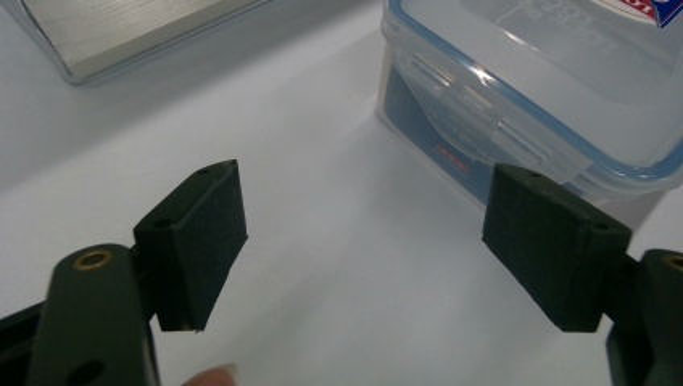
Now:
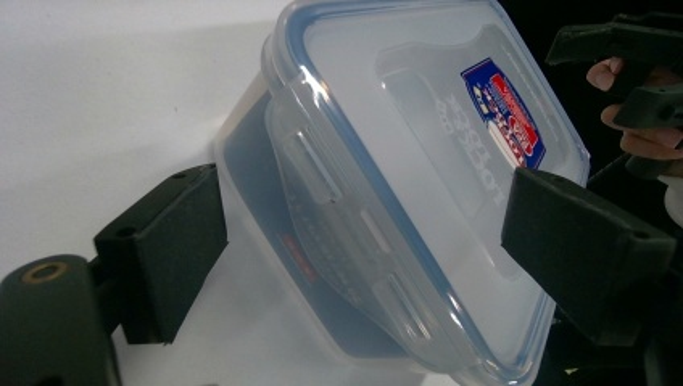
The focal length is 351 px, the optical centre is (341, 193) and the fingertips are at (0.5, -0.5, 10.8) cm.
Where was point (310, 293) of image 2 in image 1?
[469, 184]
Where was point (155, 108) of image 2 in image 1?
[337, 100]
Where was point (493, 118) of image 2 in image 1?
out of view
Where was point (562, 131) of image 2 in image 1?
out of view
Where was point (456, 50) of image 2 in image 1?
out of view
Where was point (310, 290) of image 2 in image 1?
[468, 181]
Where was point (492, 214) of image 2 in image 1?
[598, 61]
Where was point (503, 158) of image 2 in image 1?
[615, 15]
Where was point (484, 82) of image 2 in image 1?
out of view
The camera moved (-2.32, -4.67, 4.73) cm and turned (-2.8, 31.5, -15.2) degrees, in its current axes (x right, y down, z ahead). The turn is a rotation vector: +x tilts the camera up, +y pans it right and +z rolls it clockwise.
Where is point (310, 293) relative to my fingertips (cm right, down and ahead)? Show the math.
Same point in image 1: (469, 184)
Lens distortion: small
Without the rotation = (469, 184) rotated by (2.8, -31.5, 15.2) degrees = (272, 174)
Disparity in y = 174 - 293 = -119 px
Pixels from centre = 174 - 193 = -19 px
Depth = (focal length × move down - pixels from centre × move ahead) / disparity = (351 × (-4.67) - (-19) × 4.73) / (-119) = (-1639.17 - (-89.87)) / (-119) = -1549.3 / (-119) = 13.0 cm
Right of the camera = (x - centre x) × depth / focal length = (310 - 341) × 13.0 / 351 = -1.1 cm
Down from the camera = (y - centre y) × depth / focal length = (293 - 193) × 13.0 / 351 = 3.7 cm
Offset = (right, down, depth) - fingertips = (-1.1, 3.7, 13.0) - (0.5, -0.5, 10.8) = (-1.6, 4.2, 2.2) cm
Would the fingertips close on that exact spot? no
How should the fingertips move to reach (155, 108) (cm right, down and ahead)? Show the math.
Same point in image 1: (337, 100)
Lens distortion: small
Without the rotation = (337, 100) rotated by (2.8, -31.5, 15.2) degrees = (156, 39)
Disparity in y = 39 - 108 = -69 px
Pixels from centre = 39 - 193 = -154 px
Depth = (focal length × move down - pixels from centre × move ahead) / disparity = (351 × (-4.67) - (-154) × 4.73) / (-69) = (-1639.17 - (-728.42)) / (-69) = -910.75 / (-69) = 13.2 cm
Right of the camera = (x - centre x) × depth / focal length = (155 - 341) × 13.2 / 351 = -7.0 cm
Down from the camera = (y - centre y) × depth / focal length = (108 - 193) × 13.2 / 351 = -3.2 cm
Offset = (right, down, depth) - fingertips = (-7.0, -3.2, 13.2) - (0.5, -0.5, 10.8) = (-7.5, -2.7, 2.4) cm
Would the fingertips close on that exact spot? no
